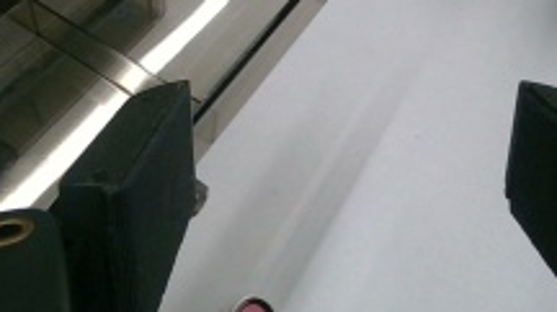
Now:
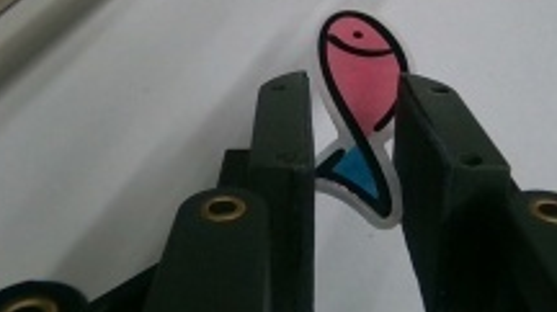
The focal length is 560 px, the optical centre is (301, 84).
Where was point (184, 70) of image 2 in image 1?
[187, 275]
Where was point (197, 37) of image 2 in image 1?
[197, 243]
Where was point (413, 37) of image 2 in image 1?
[374, 226]
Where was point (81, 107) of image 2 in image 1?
out of view
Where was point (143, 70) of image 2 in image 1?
hidden
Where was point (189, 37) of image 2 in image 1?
[191, 243]
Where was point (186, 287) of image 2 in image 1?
on the gripper
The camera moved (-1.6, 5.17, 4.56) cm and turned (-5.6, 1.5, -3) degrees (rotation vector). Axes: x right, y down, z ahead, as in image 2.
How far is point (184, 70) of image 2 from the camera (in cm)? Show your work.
Same point in image 1: (187, 275)
Lens distortion: small
Without the rotation = (187, 275) rotated by (5.6, -1.5, 3) degrees = (167, 210)
Disparity in y = 210 - 70 = 140 px
Pixels from centre = 210 - 84 = 126 px
Depth = (focal length * move down - pixels from centre * move ahead) / disparity = (560 * 5.17 - 126 * 4.56) / 140 = (2895.2 - 574.56) / 140 = 2320.64 / 140 = 16.6 cm
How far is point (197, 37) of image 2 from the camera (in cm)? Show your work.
Same point in image 1: (197, 243)
Lens distortion: small
Without the rotation = (197, 243) rotated by (5.6, -1.5, 3) degrees = (178, 180)
Disparity in y = 180 - 37 = 143 px
Pixels from centre = 180 - 84 = 96 px
Depth = (focal length * move down - pixels from centre * move ahead) / disparity = (560 * 5.17 - 96 * 4.56) / 143 = (2895.2 - 437.76) / 143 = 2457.44 / 143 = 17.2 cm
